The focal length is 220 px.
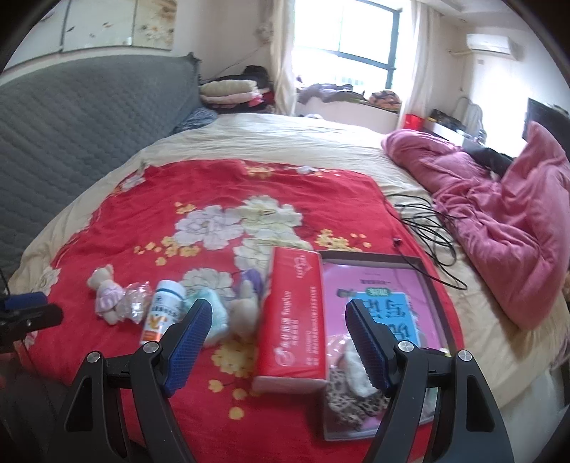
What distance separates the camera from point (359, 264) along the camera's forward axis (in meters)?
0.397

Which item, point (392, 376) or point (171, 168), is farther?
point (171, 168)

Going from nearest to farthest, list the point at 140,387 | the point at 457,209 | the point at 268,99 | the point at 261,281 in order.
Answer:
the point at 140,387 < the point at 261,281 < the point at 457,209 < the point at 268,99

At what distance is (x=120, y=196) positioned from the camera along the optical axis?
1.789ft

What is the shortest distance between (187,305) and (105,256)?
0.263 metres

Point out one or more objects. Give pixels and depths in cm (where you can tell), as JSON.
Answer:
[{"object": "grey padded headboard", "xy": [71, 135]}, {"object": "red box", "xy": [295, 320], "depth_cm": 22.7}, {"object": "pink quilt", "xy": [505, 221]}, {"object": "dark tray", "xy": [409, 259], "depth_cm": 38.8}]

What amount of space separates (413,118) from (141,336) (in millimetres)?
3324

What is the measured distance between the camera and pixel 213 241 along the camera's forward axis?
0.432 meters

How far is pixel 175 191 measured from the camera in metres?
0.574

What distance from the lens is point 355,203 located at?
587 mm

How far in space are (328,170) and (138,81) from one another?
3.711ft

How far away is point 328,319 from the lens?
317 millimetres

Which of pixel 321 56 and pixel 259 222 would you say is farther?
pixel 321 56

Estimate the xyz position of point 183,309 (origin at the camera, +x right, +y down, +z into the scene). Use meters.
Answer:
(-0.141, 0.095, 0.287)

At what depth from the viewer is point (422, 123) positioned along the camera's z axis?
2252 millimetres

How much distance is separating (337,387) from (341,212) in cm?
43.1

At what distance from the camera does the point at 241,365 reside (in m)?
0.257

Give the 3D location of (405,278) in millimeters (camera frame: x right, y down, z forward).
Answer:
(246, 68, 380)
